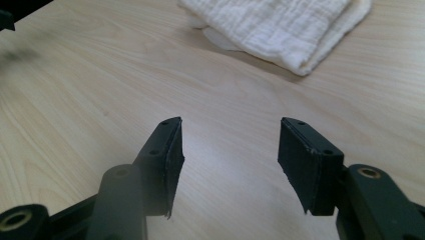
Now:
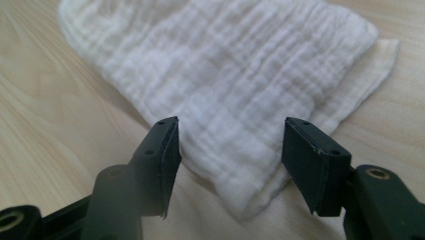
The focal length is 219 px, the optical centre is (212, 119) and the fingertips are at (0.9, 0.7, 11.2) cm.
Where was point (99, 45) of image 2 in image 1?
[206, 4]
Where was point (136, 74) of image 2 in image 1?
[227, 17]
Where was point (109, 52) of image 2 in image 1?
[211, 7]
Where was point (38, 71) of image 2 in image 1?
[142, 42]
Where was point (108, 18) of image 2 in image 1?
out of view
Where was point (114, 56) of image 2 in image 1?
[214, 9]
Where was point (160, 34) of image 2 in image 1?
out of view
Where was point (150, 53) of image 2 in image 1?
[234, 7]
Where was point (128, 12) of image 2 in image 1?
out of view
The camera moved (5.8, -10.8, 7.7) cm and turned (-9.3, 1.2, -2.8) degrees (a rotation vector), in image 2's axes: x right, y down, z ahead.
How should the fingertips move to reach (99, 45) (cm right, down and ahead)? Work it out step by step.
Match in image 1: (206, 4)
Lens distortion: small
With the camera's turn undone = (206, 4) rotated by (9.3, -1.2, 2.8) degrees = (208, -46)
Shift in x = 208 − 99 = 109 px
Pixels from centre = 208 − 212 = -4 px
Depth = (focal length × move right − pixels from centre × move ahead) ÷ shift = (219 × 5.8 − (-4) × 7.7) ÷ 109 = (1270.2 − (-30.8)) ÷ 109 = 1301 ÷ 109 = 11.9 cm
Right of the camera = (x − centre x) × depth ÷ focal length = (99 − 212) × 11.9 ÷ 219 = -6.1 cm
Down from the camera = (y − centre y) × depth ÷ focal length = (45 − 119) × 11.9 ÷ 219 = -4.0 cm
Offset = (right, down, depth) − fingertips = (-6.1, -4.0, 11.9) − (0.9, 0.7, 11.2) = (-7.0, -4.7, 0.7) cm
Would closing now pinch that exact spot? no
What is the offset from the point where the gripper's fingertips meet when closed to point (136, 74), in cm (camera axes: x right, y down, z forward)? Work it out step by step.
Match in image 1: (227, 17)
Lens distortion: small
With the camera's turn undone = (227, 17) rotated by (9.3, -1.2, 2.8) degrees = (230, -29)
Shift in y = -29 − 74 = -103 px
Pixels from centre = -29 − 119 = -148 px
Depth = (focal length × move down − pixels from centre × move ahead) ÷ shift = (219 × (-10.8) − (-148) × 7.7) ÷ (-103) = (-2365.2 − (-1139.6)) ÷ (-103) = -1225.6 ÷ (-103) = 11.9 cm
Right of the camera = (x − centre x) × depth ÷ focal length = (136 − 212) × 11.9 ÷ 219 = -4.1 cm
Down from the camera = (y − centre y) × depth ÷ focal length = (74 − 119) × 11.9 ÷ 219 = -2.4 cm
Offset = (right, down, depth) − fingertips = (-4.1, -2.4, 11.9) − (0.9, 0.7, 11.2) = (-5.0, -3.1, 0.7) cm
Would closing now pinch that exact spot? no
